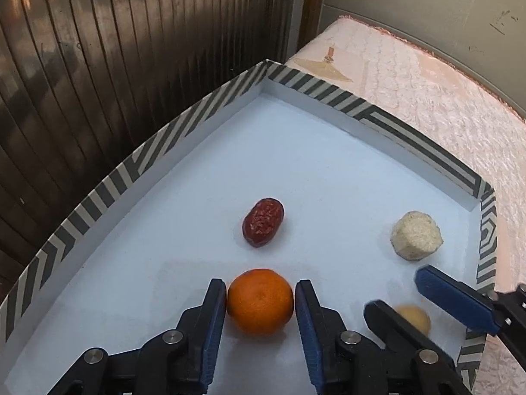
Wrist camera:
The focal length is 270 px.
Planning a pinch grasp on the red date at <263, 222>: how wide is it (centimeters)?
approximately 1.8 cm
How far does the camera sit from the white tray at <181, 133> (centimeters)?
approximately 16.2 cm
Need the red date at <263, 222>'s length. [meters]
approximately 0.029 m
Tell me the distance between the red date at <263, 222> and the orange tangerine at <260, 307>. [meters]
approximately 0.050 m
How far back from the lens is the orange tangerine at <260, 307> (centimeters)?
approximately 10.8 cm
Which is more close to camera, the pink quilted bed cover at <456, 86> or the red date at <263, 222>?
the red date
